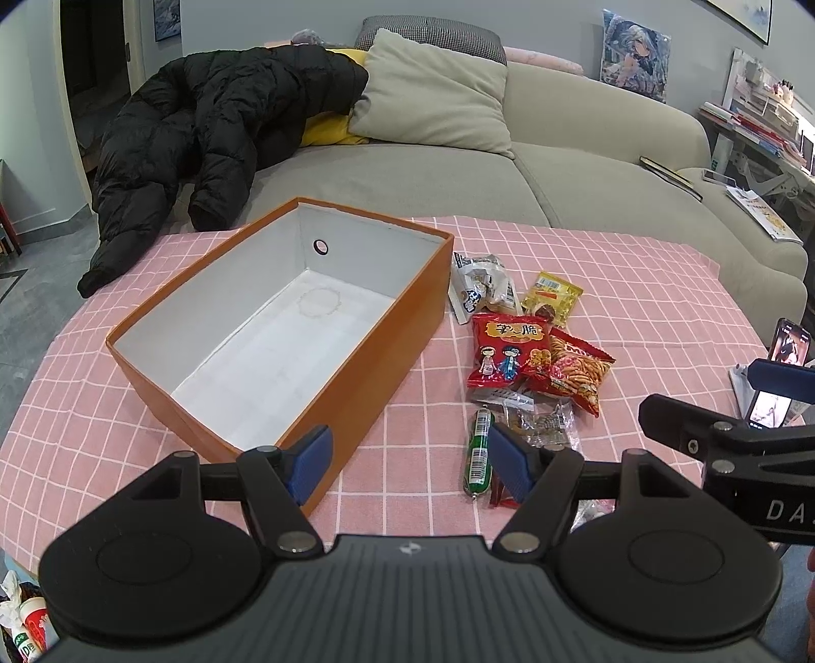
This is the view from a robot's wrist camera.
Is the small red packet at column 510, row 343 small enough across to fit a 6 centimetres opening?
No.
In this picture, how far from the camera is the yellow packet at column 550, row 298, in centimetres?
44.7 centimetres.
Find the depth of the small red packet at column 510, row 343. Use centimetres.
38.9 centimetres.
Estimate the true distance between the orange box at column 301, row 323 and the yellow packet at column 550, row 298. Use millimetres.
309 millimetres.
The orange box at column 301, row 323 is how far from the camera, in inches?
17.7 inches.
